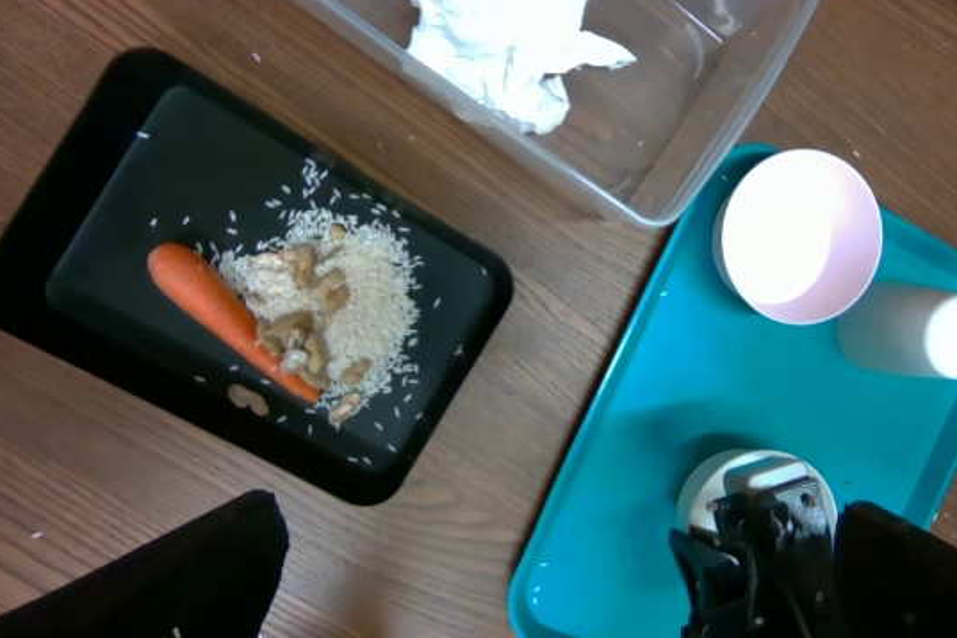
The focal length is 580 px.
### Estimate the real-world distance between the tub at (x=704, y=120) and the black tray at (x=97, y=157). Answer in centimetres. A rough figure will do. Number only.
39

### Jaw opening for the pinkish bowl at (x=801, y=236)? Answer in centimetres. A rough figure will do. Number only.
12

